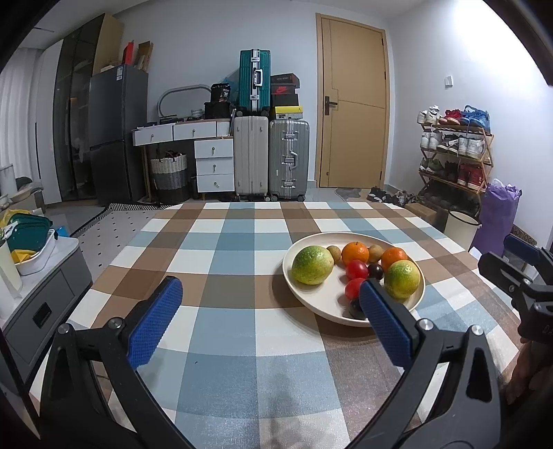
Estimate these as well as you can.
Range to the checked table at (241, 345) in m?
roughly 0.20 m
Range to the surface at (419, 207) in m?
roughly 1.64 m
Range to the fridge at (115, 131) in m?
roughly 1.51 m
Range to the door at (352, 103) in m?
roughly 2.49 m
